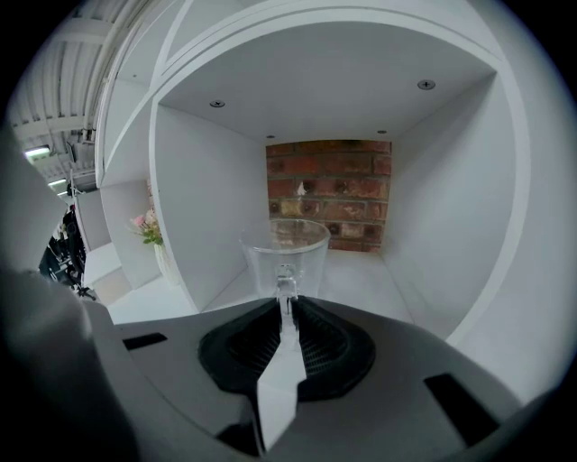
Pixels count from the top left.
1. Between the spot at (x=242, y=145) and the spot at (x=202, y=198), what's the distance? Report lengths in metres.
roughly 0.119 m
2. Point to a brick wall, then give the depth in metres.
(x=329, y=194), 0.342 m
3. Estimate how far from the lens the spot at (x=185, y=203) is. Report lengths in metres.
roughly 0.118 m
